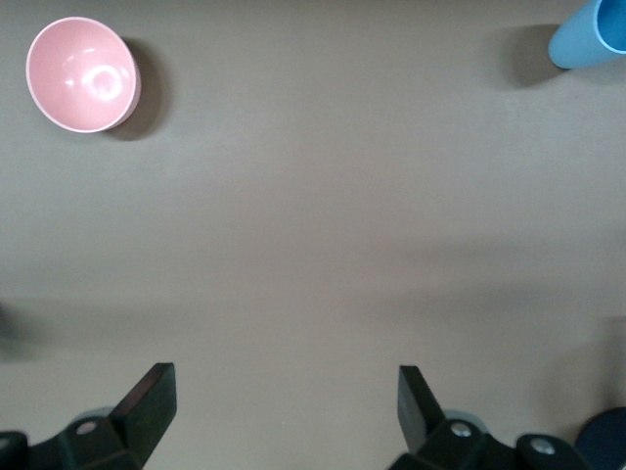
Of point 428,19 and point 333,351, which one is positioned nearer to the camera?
point 428,19

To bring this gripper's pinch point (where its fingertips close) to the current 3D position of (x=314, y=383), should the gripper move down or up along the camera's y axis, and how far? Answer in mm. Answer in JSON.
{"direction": "down", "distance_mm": 166}

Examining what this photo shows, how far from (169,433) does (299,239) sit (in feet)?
1.249

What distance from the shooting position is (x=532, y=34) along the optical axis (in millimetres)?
492

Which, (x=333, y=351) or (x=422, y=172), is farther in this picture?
(x=333, y=351)

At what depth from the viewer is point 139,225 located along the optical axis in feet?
1.789

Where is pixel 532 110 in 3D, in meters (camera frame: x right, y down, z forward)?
(0.294, -0.171, 0.507)

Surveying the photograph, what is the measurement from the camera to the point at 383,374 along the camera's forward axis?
1.890 ft

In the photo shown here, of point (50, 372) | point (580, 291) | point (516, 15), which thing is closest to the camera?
point (516, 15)

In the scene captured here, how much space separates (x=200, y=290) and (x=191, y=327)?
0.200 feet

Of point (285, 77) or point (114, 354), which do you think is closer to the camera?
point (285, 77)

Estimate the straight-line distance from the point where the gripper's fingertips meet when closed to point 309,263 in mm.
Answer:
386

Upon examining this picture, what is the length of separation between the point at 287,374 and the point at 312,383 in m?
0.042

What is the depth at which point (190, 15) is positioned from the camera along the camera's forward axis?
1.628ft

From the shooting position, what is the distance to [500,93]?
0.505 metres

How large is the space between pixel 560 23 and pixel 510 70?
0.084 metres

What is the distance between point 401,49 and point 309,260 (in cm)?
31.2

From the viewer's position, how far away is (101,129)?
466 millimetres

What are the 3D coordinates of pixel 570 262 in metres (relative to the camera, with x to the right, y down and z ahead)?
(0.368, 0.038, 0.541)

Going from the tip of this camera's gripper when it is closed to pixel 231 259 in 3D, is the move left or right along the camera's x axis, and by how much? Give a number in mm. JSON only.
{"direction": "left", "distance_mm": 111}

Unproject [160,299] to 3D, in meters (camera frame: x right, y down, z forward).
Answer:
(-0.231, 0.093, 0.564)

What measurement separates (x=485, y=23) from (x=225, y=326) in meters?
0.554

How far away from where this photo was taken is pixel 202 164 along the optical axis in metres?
0.528

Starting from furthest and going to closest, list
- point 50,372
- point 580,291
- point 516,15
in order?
point 50,372 → point 580,291 → point 516,15

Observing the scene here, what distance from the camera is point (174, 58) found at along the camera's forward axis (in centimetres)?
50.5

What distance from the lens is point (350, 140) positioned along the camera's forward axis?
1.703 ft

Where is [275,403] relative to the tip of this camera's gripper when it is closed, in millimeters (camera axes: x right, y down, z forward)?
(-52, 201, 424)
